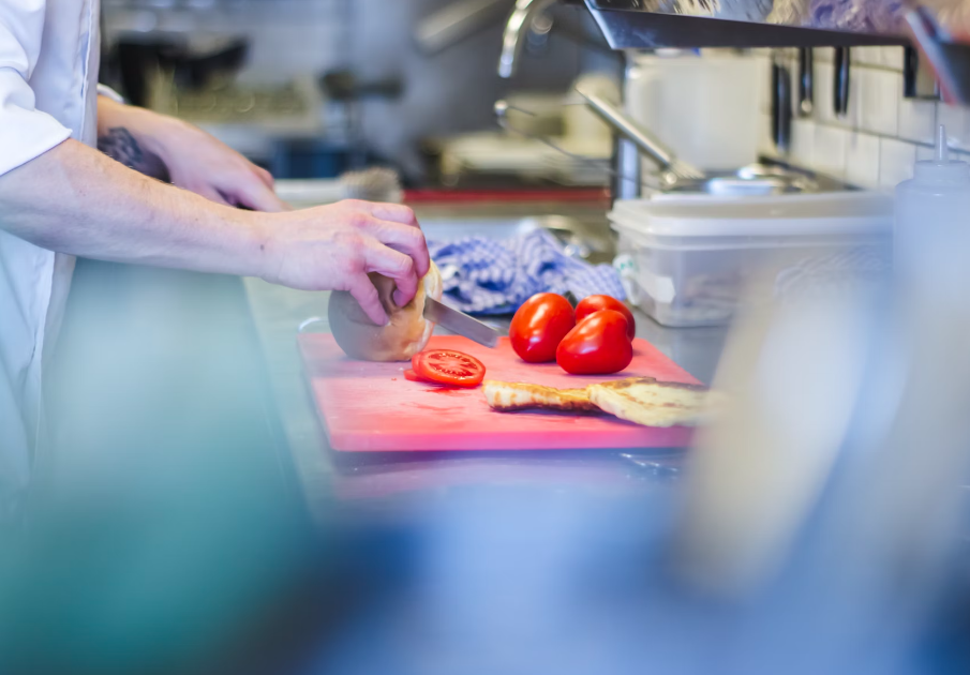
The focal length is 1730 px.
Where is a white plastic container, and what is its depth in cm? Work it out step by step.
Position in the image: (733, 245)
Opposite edges: (617, 269), (892, 211)
Apparent size = √((892 − 617)² + (269 − 211)²) = 281 px
Physical size ≈ 30.9 cm
Distance = focal length × physical size ÷ apparent size = 1730 × 30.9 ÷ 281 = 190.2 cm
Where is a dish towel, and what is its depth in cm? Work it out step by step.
Position in the image: (516, 272)
Opposite edges: (438, 268), (618, 276)
Apparent size = √((618 − 438)² + (276 − 268)²) = 180 px
Physical size ≈ 21.1 cm
Distance = focal length × physical size ÷ apparent size = 1730 × 21.1 ÷ 180 = 202.8 cm
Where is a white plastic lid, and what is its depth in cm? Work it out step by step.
Position in the image: (759, 216)
Opposite edges: (611, 219), (892, 214)
Apparent size = √((892 − 611)² + (219 − 214)²) = 281 px
Physical size ≈ 31.6 cm
Distance = focal length × physical size ÷ apparent size = 1730 × 31.6 ÷ 281 = 194.5 cm
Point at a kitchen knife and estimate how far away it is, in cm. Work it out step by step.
Position in the image: (461, 323)
Opposite edges: (424, 305), (497, 342)
Apparent size = √((497 − 424)² + (342 − 305)²) = 82 px
Physical size ≈ 8.3 cm
Distance = focal length × physical size ÷ apparent size = 1730 × 8.3 ÷ 82 = 175.1 cm
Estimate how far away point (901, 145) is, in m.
2.016
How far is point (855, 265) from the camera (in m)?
1.804
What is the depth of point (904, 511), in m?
1.327
